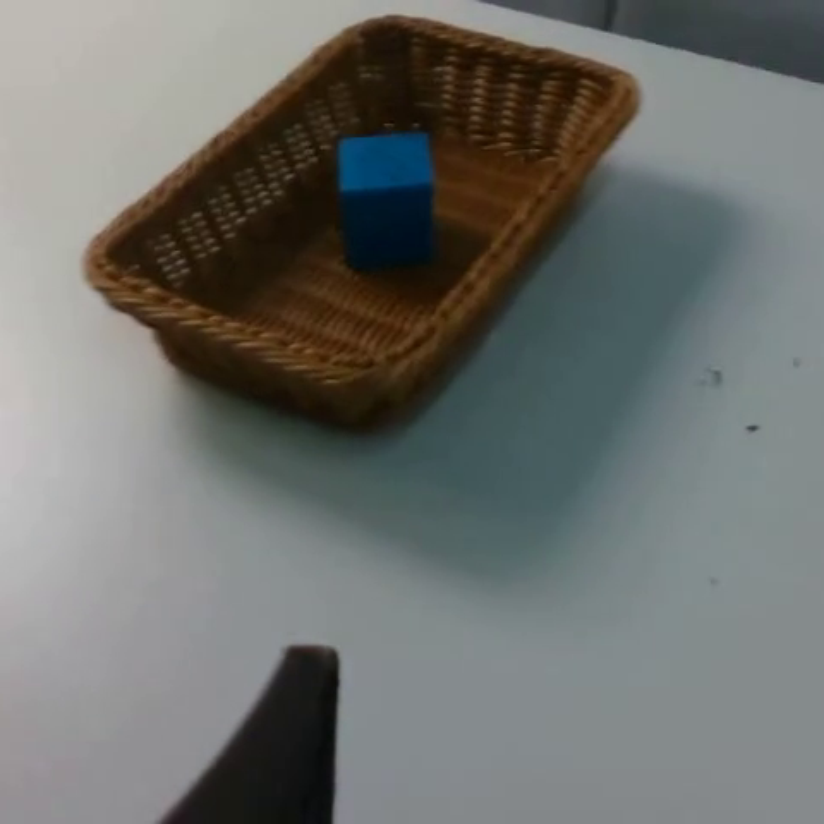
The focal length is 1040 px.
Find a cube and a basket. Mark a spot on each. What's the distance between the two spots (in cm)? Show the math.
Cube: at (385, 196), depth ≈ 54.7 cm
Basket: at (270, 344), depth ≈ 46.5 cm
Gap across the image ≈ 9.9 cm
Depth gap = 54.7 - 46.5 = 8.2 cm
Total distance = √(gap across the image² + depth gap²) = √(9.9² + 8.2²) = 12.9 cm
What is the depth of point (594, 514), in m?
0.474
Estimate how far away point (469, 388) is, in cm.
53.1
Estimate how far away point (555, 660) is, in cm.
42.6
